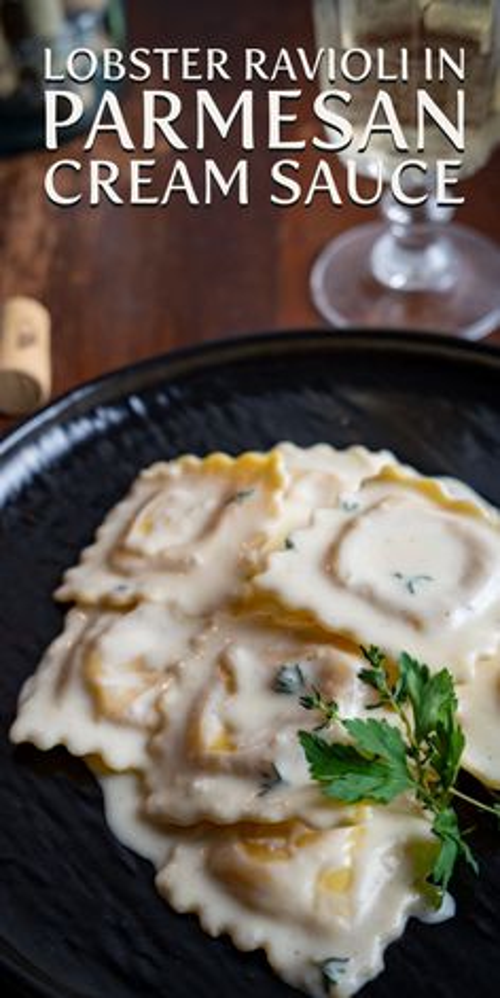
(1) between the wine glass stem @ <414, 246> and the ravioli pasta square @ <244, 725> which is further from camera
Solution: The wine glass stem.
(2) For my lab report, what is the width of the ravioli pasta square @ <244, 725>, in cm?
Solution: 6 centimetres.
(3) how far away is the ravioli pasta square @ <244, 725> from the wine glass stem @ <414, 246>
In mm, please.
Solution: 287 millimetres.
